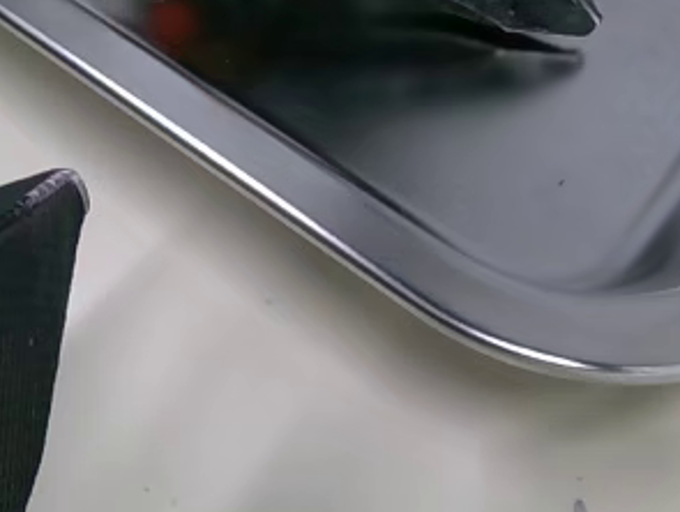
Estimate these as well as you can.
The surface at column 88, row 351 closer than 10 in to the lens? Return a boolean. True
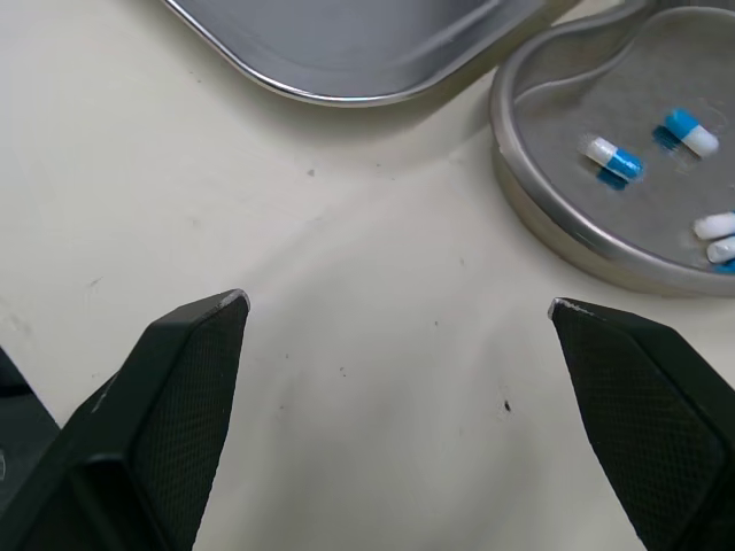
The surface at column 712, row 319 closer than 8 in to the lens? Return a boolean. True
